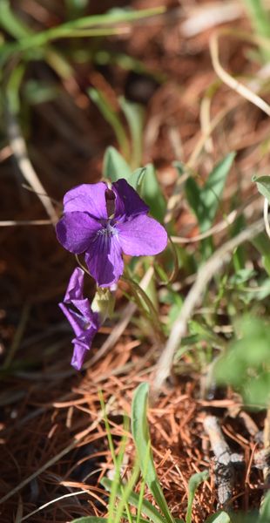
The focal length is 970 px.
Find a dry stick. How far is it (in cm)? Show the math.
Pixel: (197, 298)
Edge pixels: (153, 390), (259, 220)
Size in the image = √((259 - 153)² + (390 - 220)²) = 200 px
Physical size ≈ 4.5 cm
Distance = focal length · physical size / size in the image = 970 · 4.5 / 200 = 21.8 cm
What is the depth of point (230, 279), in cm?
25.0
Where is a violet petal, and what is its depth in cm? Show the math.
Pixel: (104, 260)
Edge pixels: (104, 286), (105, 234)
Size in the image = √((105 - 104)² + (286 - 234)²) = 52 px
Physical size ≈ 1.2 cm
Distance = focal length · physical size / size in the image = 970 · 1.2 / 52 = 22.4 cm
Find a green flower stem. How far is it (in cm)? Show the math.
Pixel: (147, 302)
Edge pixels: (125, 269), (165, 338)
Size in the image = √((165 - 125)² + (338 - 269)²) = 80 px
Physical size ≈ 1.9 cm
Distance = focal length · physical size / size in the image = 970 · 1.9 / 80 = 23.0 cm
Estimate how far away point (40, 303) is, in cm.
29.4
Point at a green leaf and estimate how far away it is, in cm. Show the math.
Pixel: (208, 193)
Edge pixels: (199, 228), (230, 152)
Size in the image = √((230 - 199)² + (228 - 152)²) = 82 px
Physical size ≈ 2.2 cm
Distance = focal length · physical size / size in the image = 970 · 2.2 / 82 = 26.0 cm
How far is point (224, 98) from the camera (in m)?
0.336
